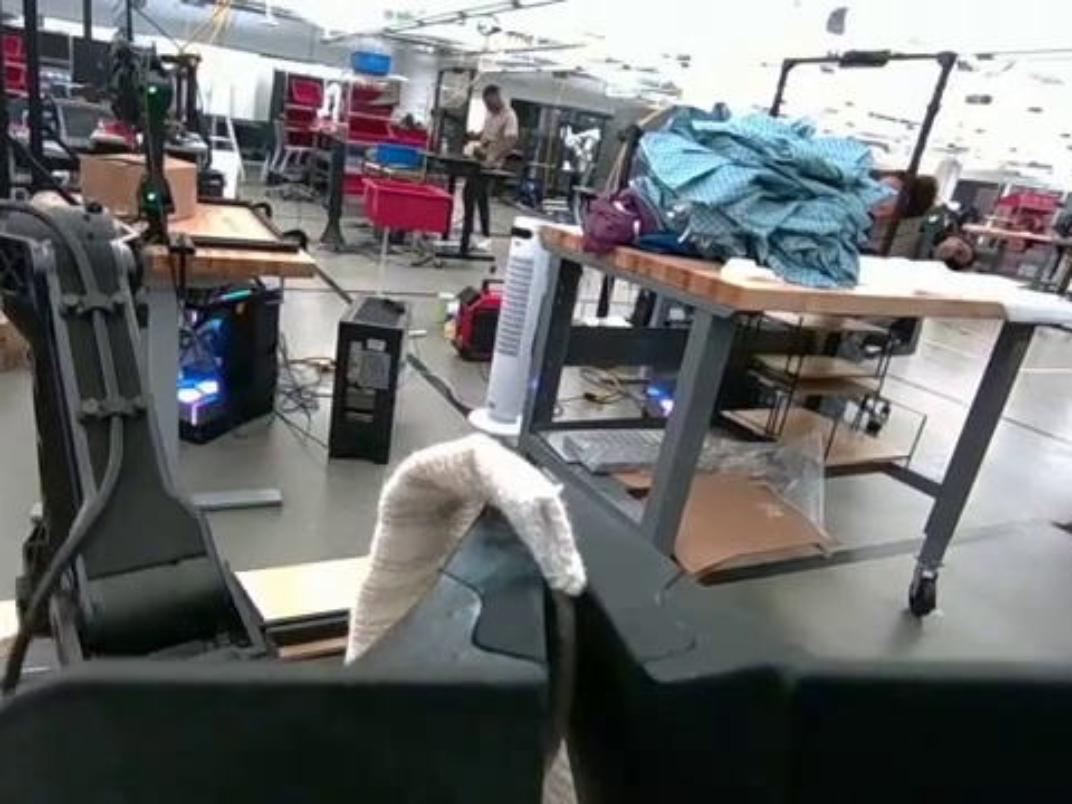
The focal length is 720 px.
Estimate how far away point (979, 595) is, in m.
2.464
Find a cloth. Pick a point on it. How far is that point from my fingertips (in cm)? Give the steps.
Where the fingertips would meet: pixel (530, 521), depth ≈ 10.9 cm
Cloth: pixel (758, 188), depth ≈ 161.6 cm
Ahead = object depth − fingertip depth = 161.6 − 10.9 = 150.7 cm
Right of the fingertips ≈ 66.0 cm
Down from the fingertips ≈ -48.9 cm
Straight-line distance = √(ahead² + right² + down²) = √(150.7² + 66.0² + (-48.9)²) = 171.6 cm
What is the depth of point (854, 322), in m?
2.556
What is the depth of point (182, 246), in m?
1.909
